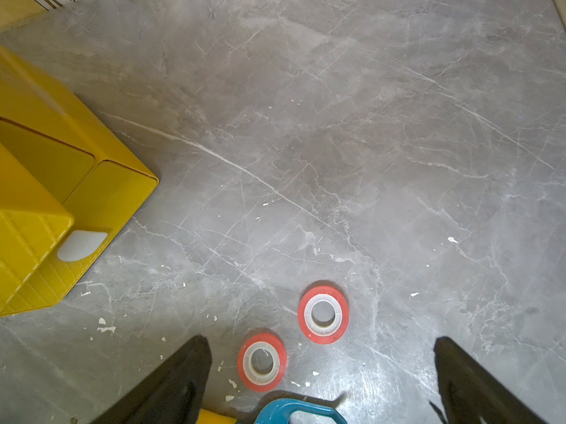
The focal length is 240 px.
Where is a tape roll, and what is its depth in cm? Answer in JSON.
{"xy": [319, 333], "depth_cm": 25.0}
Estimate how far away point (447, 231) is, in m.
0.26
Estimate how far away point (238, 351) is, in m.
0.26
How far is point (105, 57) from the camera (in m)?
0.33
